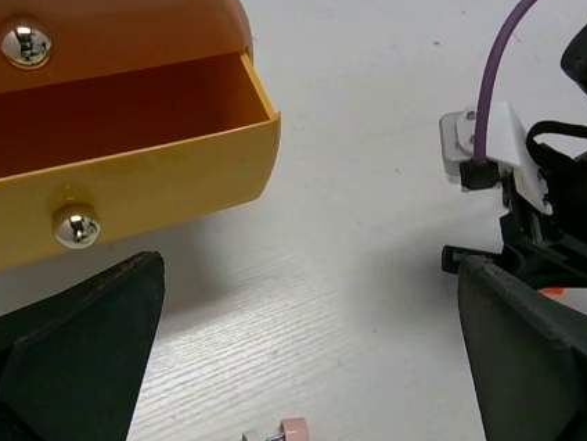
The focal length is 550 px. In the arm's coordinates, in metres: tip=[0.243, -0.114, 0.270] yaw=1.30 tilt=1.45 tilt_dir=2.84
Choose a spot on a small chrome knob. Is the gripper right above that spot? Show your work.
Small chrome knob: at (78, 226)
Where the gripper would land: (226, 431)
Offset right in the picture ≈ -0.091 m
Offset up in the picture ≈ 0.066 m
Picture right, in the arm's axes = (cos(yaw), sin(yaw)) = (cos(1.30), sin(1.30)) = (0.267, 0.964)
Picture up, in the arm's axes = (-sin(yaw), cos(yaw)) = (-0.964, 0.267)
Move = offset right × picture right + offset up × picture up = -0.091 × (0.267, 0.964) + 0.066 × (-0.964, 0.267) = (-0.088, -0.070) m
Target = tip + move = (0.243, -0.114) + (-0.088, -0.070) = (0.155, -0.184) m
Length of the move = √((-0.088)² + (-0.070)²) = 0.112 m
Lined up (within 0.02 m)? 0.112 ≥ 0.02, so no
